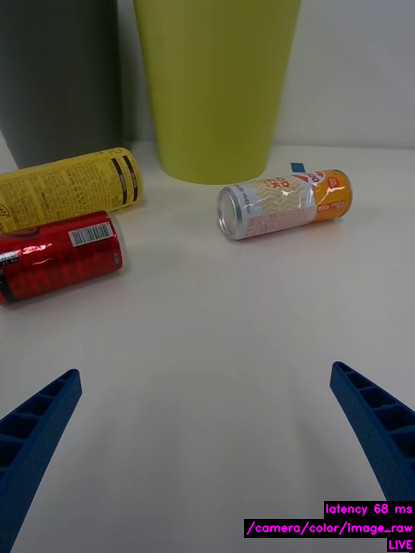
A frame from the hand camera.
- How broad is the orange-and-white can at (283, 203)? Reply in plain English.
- Approximately 2.0 inches.
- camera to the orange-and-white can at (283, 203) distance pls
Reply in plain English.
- That's 12.7 inches.
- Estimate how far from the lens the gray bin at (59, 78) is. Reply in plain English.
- Roughly 14.8 inches from the viewpoint.
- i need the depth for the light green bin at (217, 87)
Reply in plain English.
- I'd say 14.4 inches.
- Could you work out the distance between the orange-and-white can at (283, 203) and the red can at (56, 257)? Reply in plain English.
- Approximately 8.1 inches.
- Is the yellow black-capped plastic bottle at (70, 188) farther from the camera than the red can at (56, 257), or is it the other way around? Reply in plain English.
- The yellow black-capped plastic bottle sits farther back.
